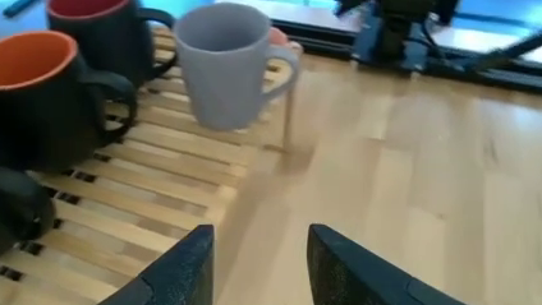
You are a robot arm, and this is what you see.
> For pixel (339, 58) and pixel (86, 72), whose distance to the camera is larger?
pixel (339, 58)
> Which sits closer to the camera, pixel (235, 166) or pixel (414, 240), in this frame?
pixel (235, 166)
> What's the range from the camera to pixel (280, 290)? No need to be exact.
around 48 cm
> Looking at this photo, is pixel (476, 96) farther from the camera than pixel (418, 176)? True or false?
true
> Kindly provide the distance between pixel (280, 290) and pixel (414, 240). No need to be exact.
around 18 cm
